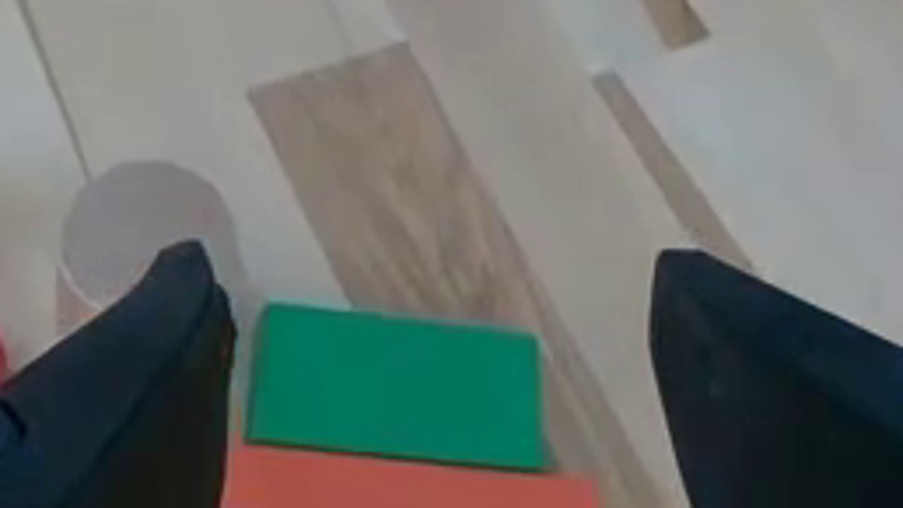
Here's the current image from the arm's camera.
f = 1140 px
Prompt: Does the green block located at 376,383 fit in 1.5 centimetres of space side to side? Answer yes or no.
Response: No

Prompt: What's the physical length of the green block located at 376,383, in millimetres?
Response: 61 millimetres

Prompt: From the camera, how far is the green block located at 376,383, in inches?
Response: 9.2 inches

